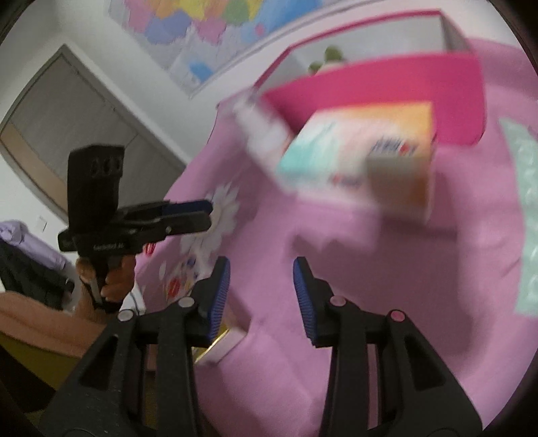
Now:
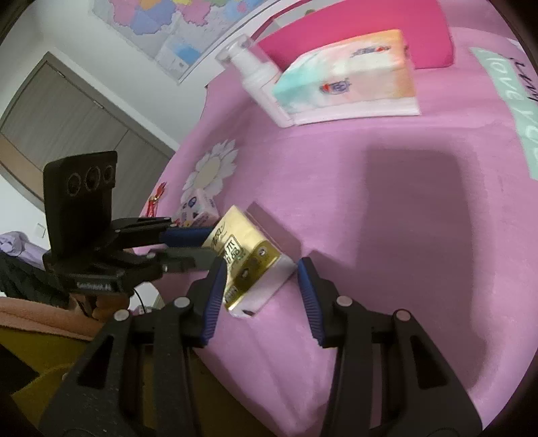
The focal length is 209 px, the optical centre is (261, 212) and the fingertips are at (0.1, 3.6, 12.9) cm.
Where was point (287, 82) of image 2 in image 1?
[295, 160]
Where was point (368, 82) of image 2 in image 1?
[383, 186]
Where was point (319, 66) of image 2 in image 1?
[332, 150]
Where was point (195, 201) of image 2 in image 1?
[195, 261]
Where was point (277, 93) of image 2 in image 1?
[282, 172]
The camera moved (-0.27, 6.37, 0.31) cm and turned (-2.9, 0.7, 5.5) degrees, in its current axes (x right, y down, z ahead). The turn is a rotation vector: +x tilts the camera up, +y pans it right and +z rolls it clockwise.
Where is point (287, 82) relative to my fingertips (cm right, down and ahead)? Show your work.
Match in image 1: (295, 160)
Lens distortion: too large to triangulate
Depth by eye ≈ 16.0 cm
Right of the camera ≈ 2.4 cm
Down from the camera ≈ -11.8 cm
Offset = (right, down, depth) − fingertips = (2.4, -11.8, 16.0) − (0.1, 3.6, 12.9) = (2.3, -15.4, 3.1) cm
If I closed now, would that point be between the fingertips? no
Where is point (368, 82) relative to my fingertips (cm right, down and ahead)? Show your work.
Match in image 1: (383, 186)
Lens distortion: too large to triangulate
Depth by eye ≈ 11.3 cm
Right of the camera ≈ 7.7 cm
Down from the camera ≈ -9.4 cm
Offset = (right, down, depth) − fingertips = (7.7, -9.4, 11.3) − (0.1, 3.6, 12.9) = (7.6, -13.0, -1.6) cm
If I closed now, would that point be between the fingertips? no
